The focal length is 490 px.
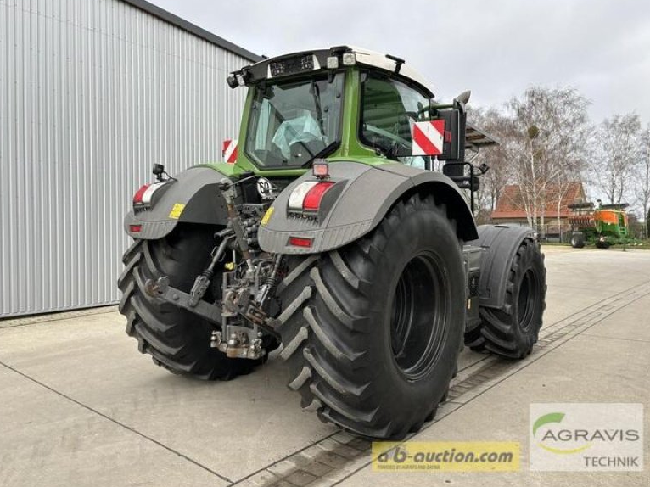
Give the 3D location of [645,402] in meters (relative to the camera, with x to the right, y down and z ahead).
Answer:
(2.30, 1.14, 3.53)

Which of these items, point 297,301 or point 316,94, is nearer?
point 297,301

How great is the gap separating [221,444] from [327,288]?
1.15 m

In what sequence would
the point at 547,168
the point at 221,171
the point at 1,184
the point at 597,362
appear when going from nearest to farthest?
the point at 221,171 < the point at 597,362 < the point at 1,184 < the point at 547,168

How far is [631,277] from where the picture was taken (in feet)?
39.5

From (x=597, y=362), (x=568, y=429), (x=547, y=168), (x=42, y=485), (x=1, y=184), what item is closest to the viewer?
(x=42, y=485)

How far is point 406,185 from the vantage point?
8.79ft

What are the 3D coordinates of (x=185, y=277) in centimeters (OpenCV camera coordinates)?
(-98, 24, 348)

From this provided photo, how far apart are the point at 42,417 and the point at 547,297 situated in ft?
26.4

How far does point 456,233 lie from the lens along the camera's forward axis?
3.48 meters

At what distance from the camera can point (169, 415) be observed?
3251 mm

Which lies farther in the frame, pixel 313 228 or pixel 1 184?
pixel 1 184

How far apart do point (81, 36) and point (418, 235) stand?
21.7 ft

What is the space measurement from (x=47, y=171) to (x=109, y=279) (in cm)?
179

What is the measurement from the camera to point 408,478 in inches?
97.0

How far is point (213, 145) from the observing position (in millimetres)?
8973

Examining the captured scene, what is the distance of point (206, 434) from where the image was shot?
2956 mm

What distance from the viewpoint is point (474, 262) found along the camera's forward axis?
4.20 meters

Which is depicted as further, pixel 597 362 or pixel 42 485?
pixel 597 362

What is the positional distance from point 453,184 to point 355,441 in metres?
1.68

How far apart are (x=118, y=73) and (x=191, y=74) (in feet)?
4.29

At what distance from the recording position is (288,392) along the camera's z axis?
365 centimetres

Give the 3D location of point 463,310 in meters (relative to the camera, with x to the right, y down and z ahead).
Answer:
(0.92, 0.44, 3.26)
